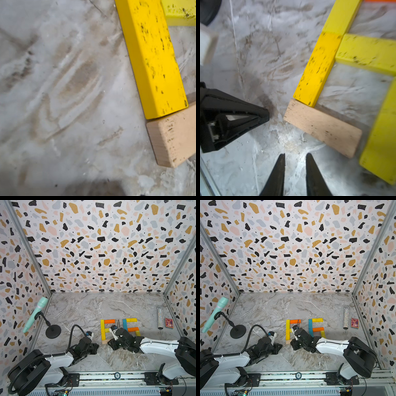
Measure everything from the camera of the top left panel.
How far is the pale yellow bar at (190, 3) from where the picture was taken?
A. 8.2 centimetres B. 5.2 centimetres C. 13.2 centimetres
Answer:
C
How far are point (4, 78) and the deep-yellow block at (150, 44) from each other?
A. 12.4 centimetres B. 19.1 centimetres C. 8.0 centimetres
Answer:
C
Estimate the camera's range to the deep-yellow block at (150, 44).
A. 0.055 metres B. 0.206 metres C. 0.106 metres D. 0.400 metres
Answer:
C
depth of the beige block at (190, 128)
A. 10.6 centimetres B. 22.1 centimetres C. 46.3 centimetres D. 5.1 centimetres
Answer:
A
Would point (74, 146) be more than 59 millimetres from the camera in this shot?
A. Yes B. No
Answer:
A
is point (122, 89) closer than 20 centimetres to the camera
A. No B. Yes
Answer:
B
